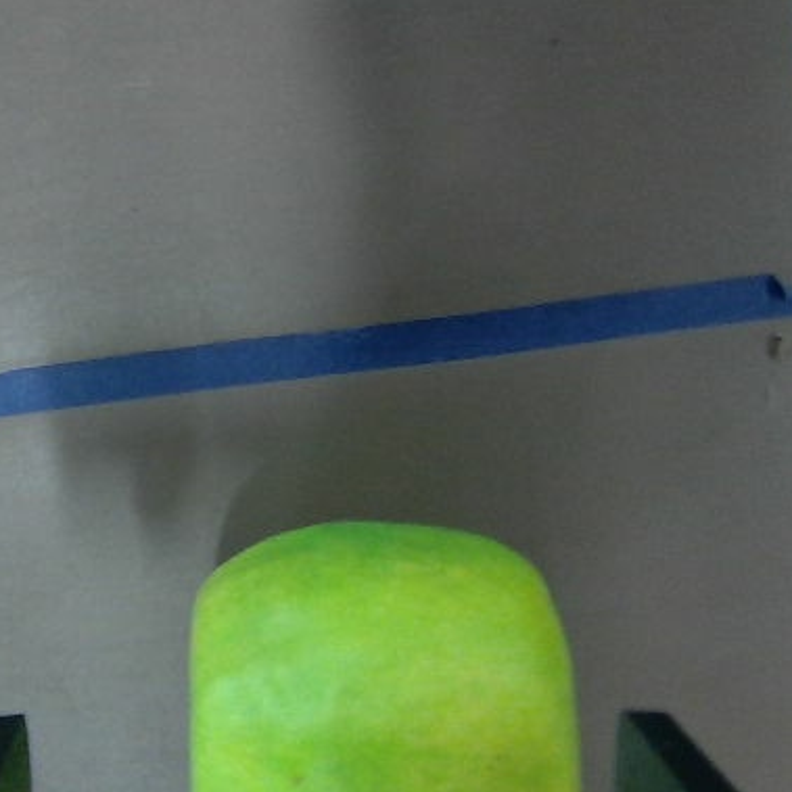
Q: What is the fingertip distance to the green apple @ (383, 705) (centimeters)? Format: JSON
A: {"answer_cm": 1.3}
